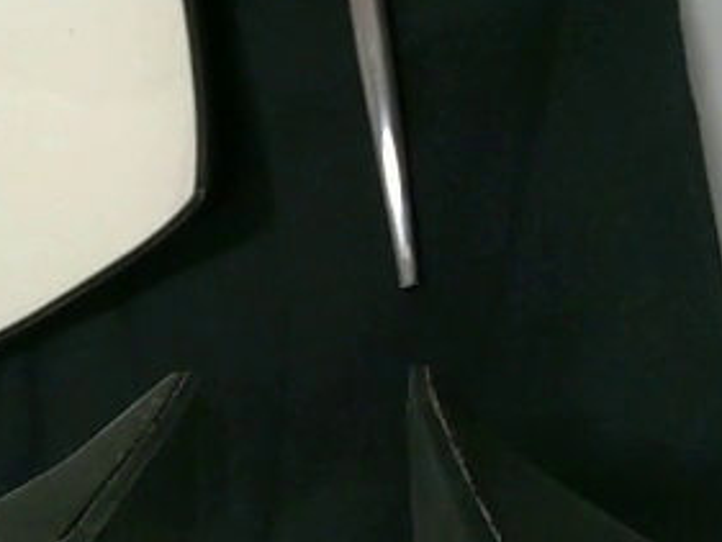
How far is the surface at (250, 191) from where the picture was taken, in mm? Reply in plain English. Seen from the camera, the surface at (250, 191) lies at a depth of 258 millimeters.
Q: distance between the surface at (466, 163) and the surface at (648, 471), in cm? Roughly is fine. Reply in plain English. In the real scene, the surface at (466, 163) and the surface at (648, 471) are separated by 7 centimeters, point to point.
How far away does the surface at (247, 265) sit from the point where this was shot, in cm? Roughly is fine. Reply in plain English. The distance between the lens and the surface at (247, 265) is 26 centimeters.
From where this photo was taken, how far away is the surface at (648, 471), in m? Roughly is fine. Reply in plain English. The distance from the camera to the surface at (648, 471) is 0.19 meters.
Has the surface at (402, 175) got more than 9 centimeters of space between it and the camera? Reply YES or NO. YES.
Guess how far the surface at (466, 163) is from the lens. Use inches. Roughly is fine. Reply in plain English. Measured from the camera, the surface at (466, 163) is 8 inches away.
